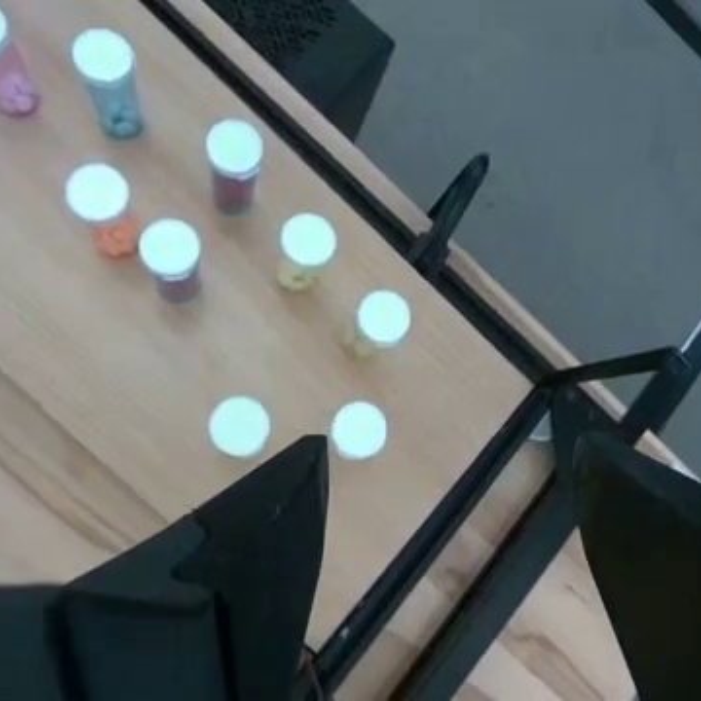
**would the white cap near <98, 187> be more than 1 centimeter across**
yes

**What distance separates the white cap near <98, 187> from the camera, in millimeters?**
about 279 millimeters

